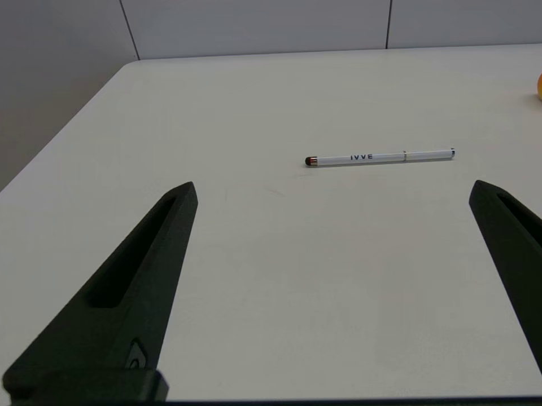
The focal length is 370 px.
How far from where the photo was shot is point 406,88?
459 millimetres

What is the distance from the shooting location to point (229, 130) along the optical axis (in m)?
0.412

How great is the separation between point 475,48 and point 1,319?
0.670 metres

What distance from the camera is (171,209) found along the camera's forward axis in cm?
10.7

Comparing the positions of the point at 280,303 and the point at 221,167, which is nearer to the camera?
the point at 280,303

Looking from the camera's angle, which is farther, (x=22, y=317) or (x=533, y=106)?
(x=533, y=106)

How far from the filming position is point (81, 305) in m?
0.077

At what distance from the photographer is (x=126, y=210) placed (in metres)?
0.321

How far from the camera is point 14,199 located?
35.0 cm

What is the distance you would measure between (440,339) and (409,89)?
355 mm

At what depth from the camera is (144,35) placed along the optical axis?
23.56 inches

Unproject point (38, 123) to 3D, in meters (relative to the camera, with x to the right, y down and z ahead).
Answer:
(-0.414, -0.143, 0.700)

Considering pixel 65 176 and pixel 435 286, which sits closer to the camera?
pixel 435 286

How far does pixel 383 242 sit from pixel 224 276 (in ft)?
0.381

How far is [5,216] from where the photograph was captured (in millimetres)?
332

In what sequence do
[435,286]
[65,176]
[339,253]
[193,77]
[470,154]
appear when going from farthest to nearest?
[193,77], [65,176], [470,154], [339,253], [435,286]

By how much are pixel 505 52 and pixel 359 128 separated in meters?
0.347

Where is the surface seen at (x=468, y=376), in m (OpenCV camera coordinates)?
(0.104, 0.092, 0.179)

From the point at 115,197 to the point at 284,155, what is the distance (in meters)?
0.158

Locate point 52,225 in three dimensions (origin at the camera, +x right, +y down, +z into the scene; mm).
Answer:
(-176, 18, 315)

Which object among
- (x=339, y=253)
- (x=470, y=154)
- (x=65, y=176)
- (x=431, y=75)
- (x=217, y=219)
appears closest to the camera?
(x=339, y=253)

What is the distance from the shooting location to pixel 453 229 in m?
0.261

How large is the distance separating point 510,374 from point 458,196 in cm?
15.1
